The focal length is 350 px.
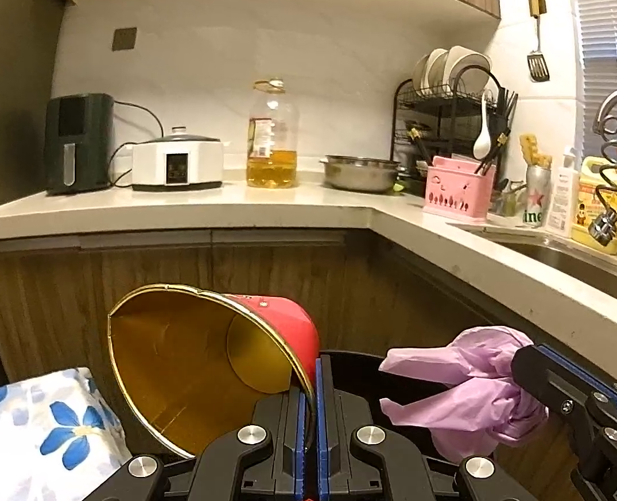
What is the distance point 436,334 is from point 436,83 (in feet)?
2.836

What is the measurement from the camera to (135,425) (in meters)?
0.765

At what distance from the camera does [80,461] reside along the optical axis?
23.2cm

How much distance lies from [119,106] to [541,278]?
1.279 meters

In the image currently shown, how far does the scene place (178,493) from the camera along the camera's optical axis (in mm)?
63

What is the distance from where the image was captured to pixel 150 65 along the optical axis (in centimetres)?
102.9

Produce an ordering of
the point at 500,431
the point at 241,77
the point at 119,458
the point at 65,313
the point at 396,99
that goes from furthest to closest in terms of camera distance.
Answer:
the point at 396,99 → the point at 241,77 → the point at 65,313 → the point at 119,458 → the point at 500,431

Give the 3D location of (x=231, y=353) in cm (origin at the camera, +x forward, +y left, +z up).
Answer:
(15.7, 3.6, -4.8)

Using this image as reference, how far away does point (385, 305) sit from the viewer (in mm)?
741

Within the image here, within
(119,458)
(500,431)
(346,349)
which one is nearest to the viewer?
(500,431)

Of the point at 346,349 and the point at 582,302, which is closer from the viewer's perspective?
the point at 582,302

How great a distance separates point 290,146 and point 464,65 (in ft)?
2.034

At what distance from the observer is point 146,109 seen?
3.493ft

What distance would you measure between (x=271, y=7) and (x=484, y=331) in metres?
1.352

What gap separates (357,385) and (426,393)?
7.0 cm

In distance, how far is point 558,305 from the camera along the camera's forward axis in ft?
0.956

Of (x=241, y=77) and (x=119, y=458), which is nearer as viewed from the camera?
(x=119, y=458)

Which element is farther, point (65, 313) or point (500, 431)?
point (65, 313)

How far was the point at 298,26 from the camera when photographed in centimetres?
112.7

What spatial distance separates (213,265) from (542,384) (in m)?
0.681

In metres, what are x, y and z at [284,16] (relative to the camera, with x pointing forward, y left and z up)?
(1.103, 0.089, 0.883)

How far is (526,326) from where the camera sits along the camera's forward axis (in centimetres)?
35.8

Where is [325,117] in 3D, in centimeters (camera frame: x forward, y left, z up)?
(125.3, -6.3, 50.0)
